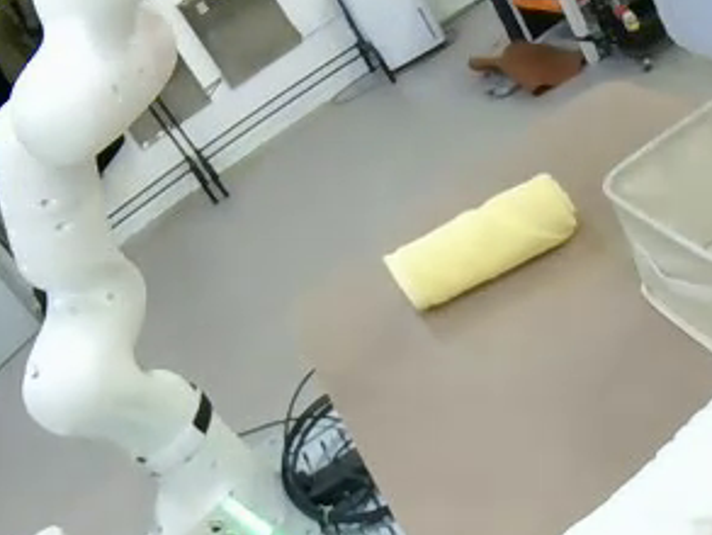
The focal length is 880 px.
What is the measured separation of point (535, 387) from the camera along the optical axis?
83.8cm

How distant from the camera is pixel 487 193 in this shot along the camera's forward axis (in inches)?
46.72

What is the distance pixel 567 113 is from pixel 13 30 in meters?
3.204

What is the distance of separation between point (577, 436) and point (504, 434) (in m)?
0.078

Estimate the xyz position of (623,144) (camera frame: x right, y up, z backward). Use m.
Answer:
(0.341, 0.163, -1.100)

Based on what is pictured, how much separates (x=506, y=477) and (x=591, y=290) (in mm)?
245

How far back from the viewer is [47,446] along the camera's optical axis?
10.736 feet

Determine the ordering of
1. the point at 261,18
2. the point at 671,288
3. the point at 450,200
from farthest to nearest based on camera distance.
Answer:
1. the point at 261,18
2. the point at 450,200
3. the point at 671,288

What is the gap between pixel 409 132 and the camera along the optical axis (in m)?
3.655

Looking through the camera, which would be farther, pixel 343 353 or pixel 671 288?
pixel 343 353

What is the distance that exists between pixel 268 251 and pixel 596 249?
8.419 feet

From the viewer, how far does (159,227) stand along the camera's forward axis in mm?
4297

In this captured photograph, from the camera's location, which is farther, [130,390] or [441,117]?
[441,117]

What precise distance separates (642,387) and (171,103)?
12.294ft

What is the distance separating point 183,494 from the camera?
3.425ft

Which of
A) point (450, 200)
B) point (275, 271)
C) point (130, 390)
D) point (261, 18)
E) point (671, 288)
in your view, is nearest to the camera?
point (671, 288)

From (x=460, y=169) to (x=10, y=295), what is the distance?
2.353 meters

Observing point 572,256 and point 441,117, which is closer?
point 572,256

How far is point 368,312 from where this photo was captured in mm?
1104

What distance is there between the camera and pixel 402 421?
0.902m

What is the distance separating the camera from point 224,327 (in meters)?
3.159

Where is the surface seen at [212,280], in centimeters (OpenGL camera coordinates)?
(-57.5, -4.7, -351.0)

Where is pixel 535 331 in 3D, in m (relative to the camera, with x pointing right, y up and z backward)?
(0.185, -0.066, -0.898)
